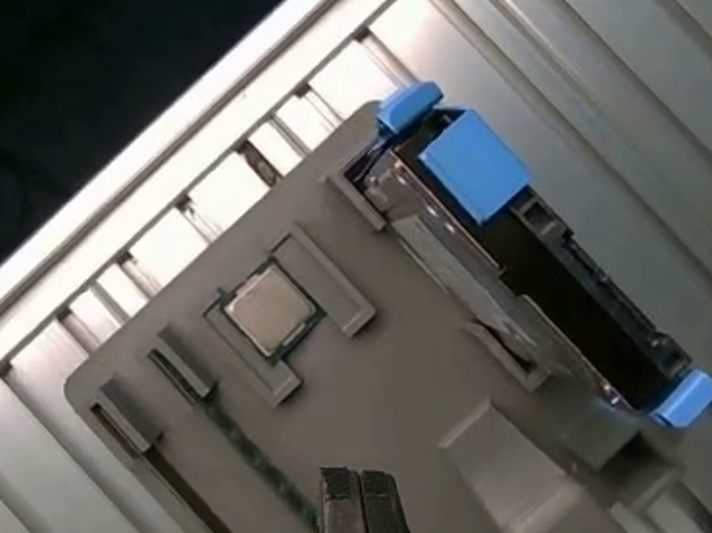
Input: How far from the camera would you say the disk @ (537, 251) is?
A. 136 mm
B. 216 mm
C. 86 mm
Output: B.
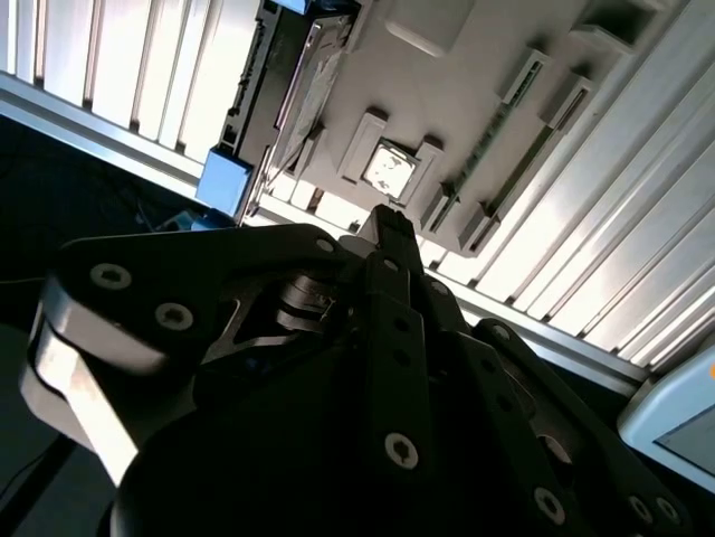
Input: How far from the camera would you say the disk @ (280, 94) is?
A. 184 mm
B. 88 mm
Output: A.
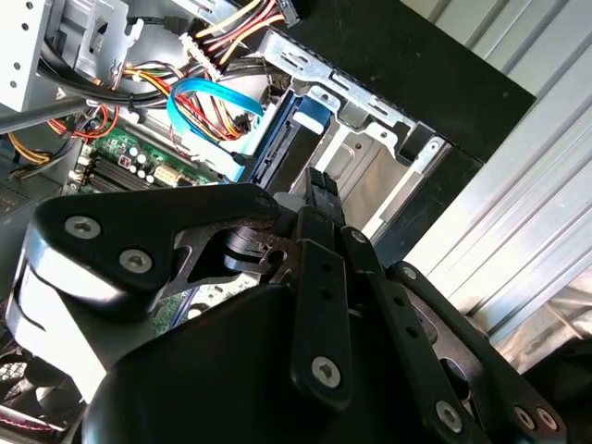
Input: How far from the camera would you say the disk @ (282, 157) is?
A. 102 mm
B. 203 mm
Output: B.
